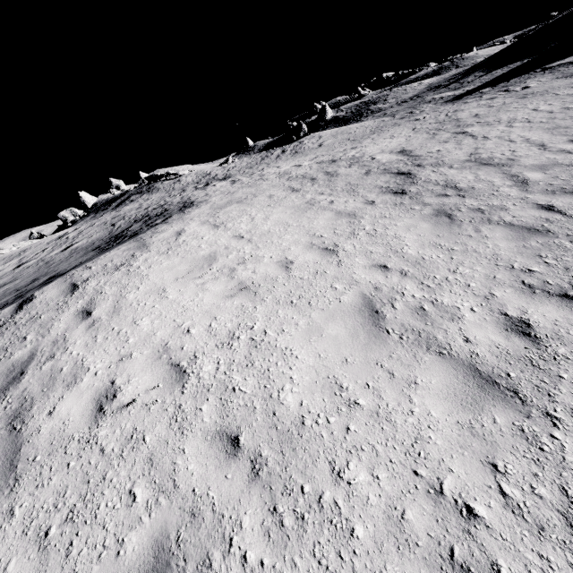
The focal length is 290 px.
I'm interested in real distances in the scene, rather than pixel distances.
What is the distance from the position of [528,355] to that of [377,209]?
18.4 ft

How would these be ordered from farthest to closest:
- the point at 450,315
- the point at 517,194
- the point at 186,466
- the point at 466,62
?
the point at 466,62 → the point at 517,194 → the point at 450,315 → the point at 186,466

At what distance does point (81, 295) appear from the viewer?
6.30 m

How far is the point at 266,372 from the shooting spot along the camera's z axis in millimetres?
4043

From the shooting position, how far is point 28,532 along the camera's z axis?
295cm

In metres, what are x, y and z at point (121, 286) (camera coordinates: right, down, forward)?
(-3.70, -0.01, 6.41)

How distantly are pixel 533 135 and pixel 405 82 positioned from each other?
7483 centimetres

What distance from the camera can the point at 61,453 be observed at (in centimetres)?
355

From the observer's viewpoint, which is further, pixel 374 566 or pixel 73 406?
pixel 73 406

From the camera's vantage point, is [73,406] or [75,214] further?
[75,214]

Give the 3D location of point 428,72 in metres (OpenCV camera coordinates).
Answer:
(32.75, -49.49, 66.12)

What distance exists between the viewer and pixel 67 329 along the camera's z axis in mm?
5422

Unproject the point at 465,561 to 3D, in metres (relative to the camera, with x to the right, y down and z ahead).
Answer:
(1.42, 2.18, 2.27)

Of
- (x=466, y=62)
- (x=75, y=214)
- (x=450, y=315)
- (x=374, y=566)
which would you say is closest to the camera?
(x=374, y=566)

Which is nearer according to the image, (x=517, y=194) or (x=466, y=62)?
(x=517, y=194)

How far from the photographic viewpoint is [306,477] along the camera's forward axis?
2912 mm

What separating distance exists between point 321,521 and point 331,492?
24 centimetres

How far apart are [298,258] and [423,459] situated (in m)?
4.58

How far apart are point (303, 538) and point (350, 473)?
27.3 inches

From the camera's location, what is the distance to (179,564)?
2.56 m

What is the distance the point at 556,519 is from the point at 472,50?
103 metres

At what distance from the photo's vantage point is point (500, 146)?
411 inches

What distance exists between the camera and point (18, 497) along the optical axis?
3230 millimetres
